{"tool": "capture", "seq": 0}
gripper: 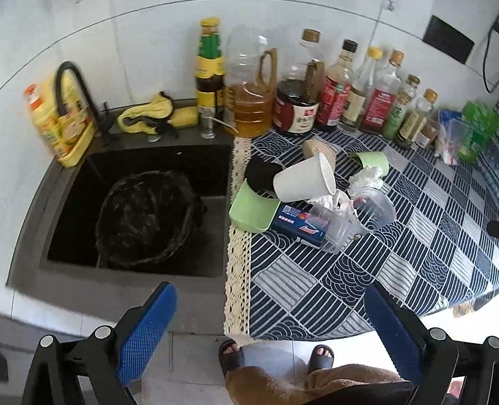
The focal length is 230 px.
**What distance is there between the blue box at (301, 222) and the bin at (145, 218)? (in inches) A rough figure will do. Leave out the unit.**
17

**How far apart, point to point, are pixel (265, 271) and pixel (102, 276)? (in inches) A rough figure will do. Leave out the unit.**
11

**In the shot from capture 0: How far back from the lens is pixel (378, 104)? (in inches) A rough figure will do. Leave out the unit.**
19

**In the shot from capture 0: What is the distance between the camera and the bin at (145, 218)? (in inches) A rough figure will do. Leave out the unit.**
23

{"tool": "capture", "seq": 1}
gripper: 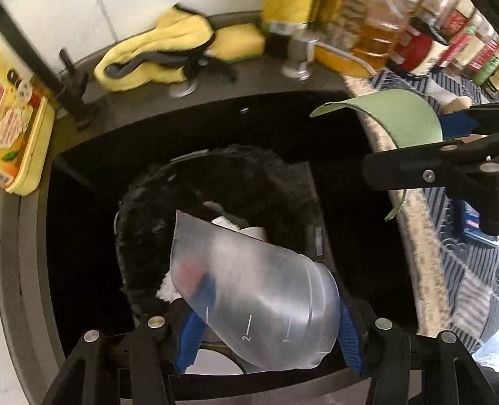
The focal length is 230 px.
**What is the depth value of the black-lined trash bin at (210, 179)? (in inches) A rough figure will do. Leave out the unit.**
13

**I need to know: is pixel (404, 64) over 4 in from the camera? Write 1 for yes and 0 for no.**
1

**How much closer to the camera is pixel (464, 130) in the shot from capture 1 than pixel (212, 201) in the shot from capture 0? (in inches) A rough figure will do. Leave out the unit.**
21

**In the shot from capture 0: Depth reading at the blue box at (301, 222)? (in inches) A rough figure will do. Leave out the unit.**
15

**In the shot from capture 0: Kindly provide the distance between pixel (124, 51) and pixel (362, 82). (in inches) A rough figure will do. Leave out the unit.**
23

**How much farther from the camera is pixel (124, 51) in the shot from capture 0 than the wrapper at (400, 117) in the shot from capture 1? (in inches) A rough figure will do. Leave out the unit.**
13

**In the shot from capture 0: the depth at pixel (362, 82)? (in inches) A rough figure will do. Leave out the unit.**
17

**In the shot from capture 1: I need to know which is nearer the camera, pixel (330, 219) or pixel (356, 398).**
pixel (356, 398)

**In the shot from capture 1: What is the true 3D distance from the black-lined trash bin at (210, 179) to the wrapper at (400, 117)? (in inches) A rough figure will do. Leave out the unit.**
10

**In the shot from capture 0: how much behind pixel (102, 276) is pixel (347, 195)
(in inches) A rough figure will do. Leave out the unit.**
3

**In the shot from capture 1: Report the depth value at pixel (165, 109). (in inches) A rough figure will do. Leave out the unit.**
10

